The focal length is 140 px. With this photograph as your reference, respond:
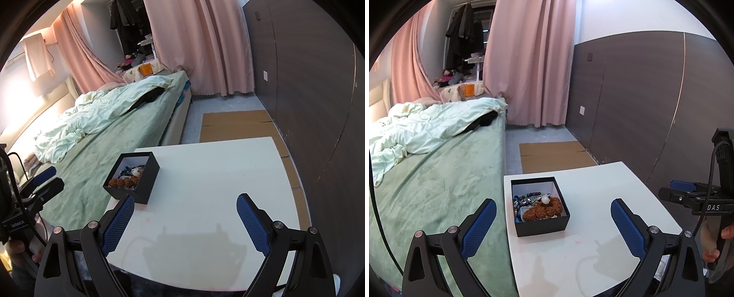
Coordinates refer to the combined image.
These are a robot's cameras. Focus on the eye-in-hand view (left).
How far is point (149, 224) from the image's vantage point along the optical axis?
0.266 metres

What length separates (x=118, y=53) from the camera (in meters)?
1.791

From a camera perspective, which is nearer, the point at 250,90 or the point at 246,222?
the point at 246,222

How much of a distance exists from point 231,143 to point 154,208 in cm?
25.8

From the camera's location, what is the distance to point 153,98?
0.808 metres

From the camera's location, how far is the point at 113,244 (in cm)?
6.6

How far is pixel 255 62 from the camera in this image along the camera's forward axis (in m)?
1.144

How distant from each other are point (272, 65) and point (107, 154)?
126.9 centimetres

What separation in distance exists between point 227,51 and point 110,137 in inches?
55.74

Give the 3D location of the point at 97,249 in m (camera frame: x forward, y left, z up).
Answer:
(0.048, 0.042, -0.045)

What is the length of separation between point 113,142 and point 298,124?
1.013 metres

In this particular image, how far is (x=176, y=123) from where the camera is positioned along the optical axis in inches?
37.23

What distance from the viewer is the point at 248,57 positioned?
114.8 centimetres

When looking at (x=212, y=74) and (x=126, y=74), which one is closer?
(x=212, y=74)

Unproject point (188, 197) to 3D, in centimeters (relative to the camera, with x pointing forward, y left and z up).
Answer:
(29.4, -0.9, -8.4)

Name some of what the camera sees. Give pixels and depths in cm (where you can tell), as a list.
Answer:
- black open box (146, 183): 30.6 cm
- brown knobbly bead bracelet (124, 182)
- white table (216, 178): 30.9 cm
- green cover (102, 141): 60.1 cm

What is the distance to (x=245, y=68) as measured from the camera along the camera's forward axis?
1.236 meters

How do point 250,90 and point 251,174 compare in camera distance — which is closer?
point 251,174
